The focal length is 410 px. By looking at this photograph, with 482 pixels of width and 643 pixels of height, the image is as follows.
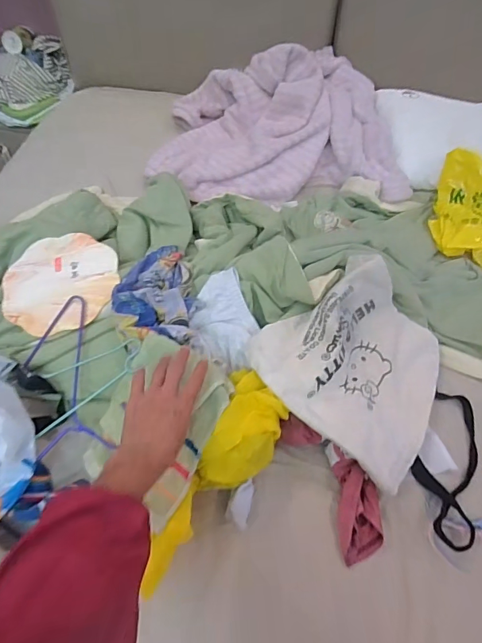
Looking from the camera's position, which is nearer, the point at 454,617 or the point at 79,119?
the point at 454,617

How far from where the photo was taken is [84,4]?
1.291 metres

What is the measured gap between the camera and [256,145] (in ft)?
3.568

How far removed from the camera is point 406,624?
52.9 cm

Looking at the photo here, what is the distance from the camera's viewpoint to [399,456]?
0.600 metres

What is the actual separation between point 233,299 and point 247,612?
46.1 centimetres

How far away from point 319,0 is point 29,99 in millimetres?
1174

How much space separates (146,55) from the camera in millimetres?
1401

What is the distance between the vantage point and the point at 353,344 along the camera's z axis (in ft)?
2.318

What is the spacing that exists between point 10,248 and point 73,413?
1.209 feet

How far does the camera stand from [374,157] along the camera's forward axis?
3.401ft

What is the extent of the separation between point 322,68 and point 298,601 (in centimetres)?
132.7

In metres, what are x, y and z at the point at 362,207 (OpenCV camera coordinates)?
(0.298, -0.278, 0.989)

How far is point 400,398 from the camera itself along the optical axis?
26.15 inches

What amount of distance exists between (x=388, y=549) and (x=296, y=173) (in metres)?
0.863

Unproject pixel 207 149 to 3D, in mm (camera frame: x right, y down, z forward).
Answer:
(-92, -470, 1108)

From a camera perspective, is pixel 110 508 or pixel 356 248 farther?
pixel 356 248

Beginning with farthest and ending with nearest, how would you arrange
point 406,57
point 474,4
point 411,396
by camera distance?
point 406,57
point 474,4
point 411,396

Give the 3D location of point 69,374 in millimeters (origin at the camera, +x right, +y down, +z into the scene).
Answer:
(-275, 84, 652)

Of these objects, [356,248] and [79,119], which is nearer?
[356,248]

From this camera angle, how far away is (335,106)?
1136mm

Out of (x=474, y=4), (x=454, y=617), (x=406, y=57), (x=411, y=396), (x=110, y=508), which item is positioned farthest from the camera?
(x=406, y=57)

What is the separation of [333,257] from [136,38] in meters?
1.160
